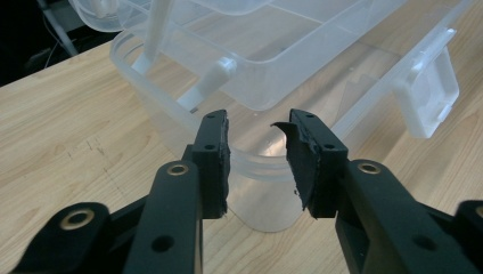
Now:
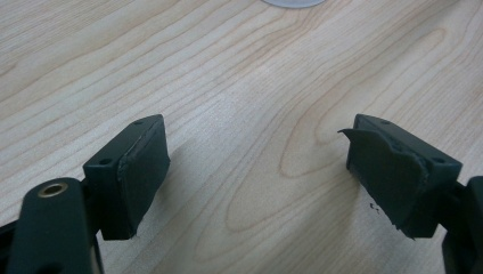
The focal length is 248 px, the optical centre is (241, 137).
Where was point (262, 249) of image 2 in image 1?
out of view
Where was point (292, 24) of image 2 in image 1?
[270, 248]
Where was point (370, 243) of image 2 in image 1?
out of view
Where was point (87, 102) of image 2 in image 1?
out of view
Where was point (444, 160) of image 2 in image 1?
on the gripper
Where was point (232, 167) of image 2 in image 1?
out of view
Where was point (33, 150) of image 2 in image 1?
out of view
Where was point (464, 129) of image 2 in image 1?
out of view
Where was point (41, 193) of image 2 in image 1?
on the gripper
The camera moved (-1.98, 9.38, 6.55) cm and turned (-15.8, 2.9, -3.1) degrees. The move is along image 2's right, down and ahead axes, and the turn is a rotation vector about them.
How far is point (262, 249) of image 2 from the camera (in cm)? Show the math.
Same point in image 1: out of view, so can't triangulate
Estimated depth ≈ 9.2 cm
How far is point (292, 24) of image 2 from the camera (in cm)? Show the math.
Same point in image 1: (270, 248)
Lens distortion: small
Corrected for the turn = (270, 248) rotated by (15.8, -2.9, 3.1) degrees = (252, 174)
Disparity in y = 174 - 24 = 150 px
Pixels from centre = 174 - 137 = 37 px
Depth = (focal length × move down - pixels from centre × move ahead) / disparity = (248 × 9.38 - 37 × 6.55) / 150 = (2326.24 - 242.35) / 150 = 2083.89 / 150 = 13.9 cm
